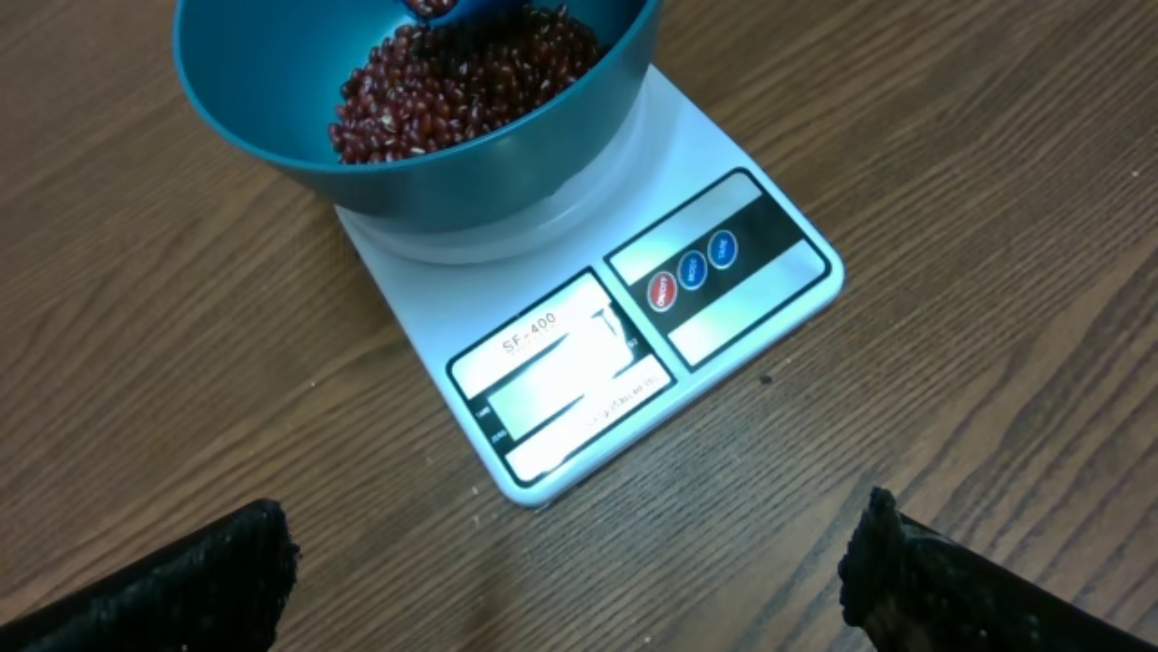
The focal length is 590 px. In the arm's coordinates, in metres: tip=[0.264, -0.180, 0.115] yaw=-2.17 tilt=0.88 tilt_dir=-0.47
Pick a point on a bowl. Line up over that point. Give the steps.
Bowl: pixel (266, 53)
Where the gripper would land: (630, 563)
Offset right in the image ≈ -0.130 m
Offset up in the image ≈ 0.180 m
Image right, in the arm's axes = (cos(yaw), sin(yaw)) = (cos(-2.17), sin(-2.17)) = (-0.564, -0.826)
Image up, in the arm's axes = (-sin(yaw), cos(yaw)) = (0.826, -0.564)
Move = offset right * image right + offset up * image up = -0.130 * (-0.564, -0.826) + 0.180 * (0.826, -0.564) = (0.222, 0.006) m
New position = tip + move = (0.264, -0.180) + (0.222, 0.006) = (0.486, -0.174) m
Distance to move = sqrt(0.222^2 + 0.006^2) = 0.222 m
Lined up to begin with (within 0.02 m)? 0.222 >= 0.02, so no
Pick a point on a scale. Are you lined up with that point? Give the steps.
Scale: pixel (585, 308)
Where the gripper would land: (630, 563)
Offset right in the image ≈ -0.013 m
Offset up in the image ≈ 0.089 m
Image right, in the arm's axes = (cos(yaw), sin(yaw)) = (cos(-2.17), sin(-2.17)) = (-0.564, -0.826)
Image up, in the arm's axes = (-sin(yaw), cos(yaw)) = (0.826, -0.564)
Move = offset right * image right + offset up * image up = -0.013 * (-0.564, -0.826) + 0.089 * (0.826, -0.564) = (0.081, -0.039) m
New position = tip + move = (0.264, -0.180) + (0.081, -0.039) = (0.345, -0.219) m
Distance to move = sqrt(0.081^2 + (-0.039)^2) = 0.090 m
Lined up (within 0.02 m)? 0.090 >= 0.02, so no
